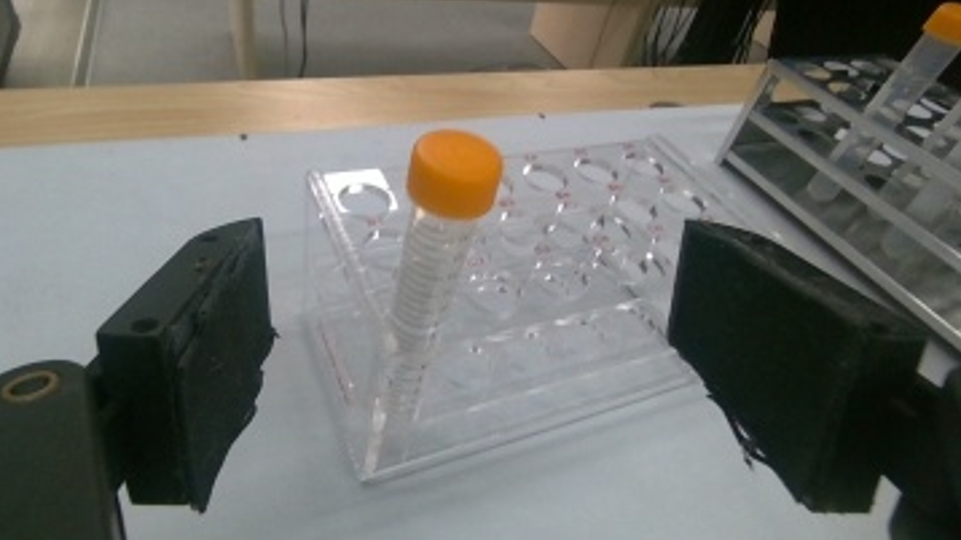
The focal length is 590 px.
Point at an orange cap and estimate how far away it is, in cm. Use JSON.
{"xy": [454, 159], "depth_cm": 12.8}
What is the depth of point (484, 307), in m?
0.167
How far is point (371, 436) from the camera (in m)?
0.177
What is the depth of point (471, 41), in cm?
219.2
